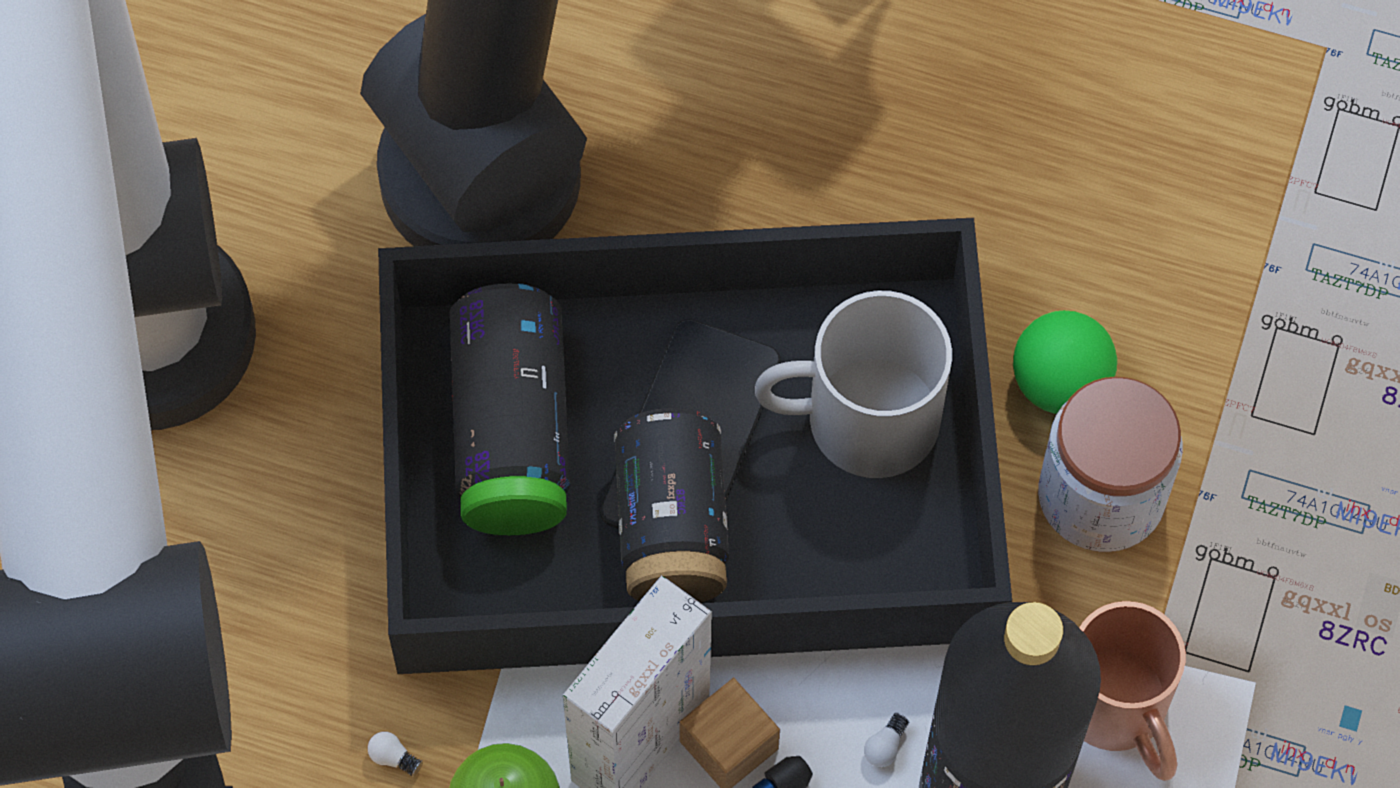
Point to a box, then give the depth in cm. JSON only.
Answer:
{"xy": [638, 690], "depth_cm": 204.6}

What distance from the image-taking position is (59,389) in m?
1.690

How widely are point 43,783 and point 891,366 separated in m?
0.598

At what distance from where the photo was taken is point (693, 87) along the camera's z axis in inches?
94.24

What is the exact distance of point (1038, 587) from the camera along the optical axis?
7.394 ft

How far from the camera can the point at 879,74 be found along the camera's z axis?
2.398 metres

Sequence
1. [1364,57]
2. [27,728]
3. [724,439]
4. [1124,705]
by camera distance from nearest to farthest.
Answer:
[27,728] < [1124,705] < [724,439] < [1364,57]

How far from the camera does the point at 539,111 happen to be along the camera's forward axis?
2235 millimetres

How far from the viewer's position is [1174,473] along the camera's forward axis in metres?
2.192

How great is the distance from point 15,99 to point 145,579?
237mm

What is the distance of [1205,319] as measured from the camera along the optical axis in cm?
232.8

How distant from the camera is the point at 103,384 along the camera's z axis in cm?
169.9

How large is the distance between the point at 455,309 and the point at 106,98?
0.338 meters

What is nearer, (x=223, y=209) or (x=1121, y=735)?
(x=1121, y=735)

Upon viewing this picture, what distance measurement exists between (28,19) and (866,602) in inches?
27.52

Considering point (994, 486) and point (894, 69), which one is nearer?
point (994, 486)

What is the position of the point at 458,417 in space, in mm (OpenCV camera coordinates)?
(-152, 15, 2235)

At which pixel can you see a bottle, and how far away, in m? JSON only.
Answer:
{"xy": [1012, 701], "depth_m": 1.943}

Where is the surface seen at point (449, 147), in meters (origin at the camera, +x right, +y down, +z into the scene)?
(-0.157, -0.155, 2.231)
